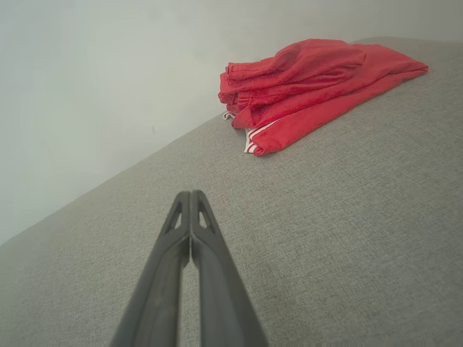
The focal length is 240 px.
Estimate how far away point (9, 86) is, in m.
0.548
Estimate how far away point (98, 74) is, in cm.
55.2
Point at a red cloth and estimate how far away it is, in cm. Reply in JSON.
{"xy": [296, 88], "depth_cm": 27.7}
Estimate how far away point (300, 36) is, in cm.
54.3
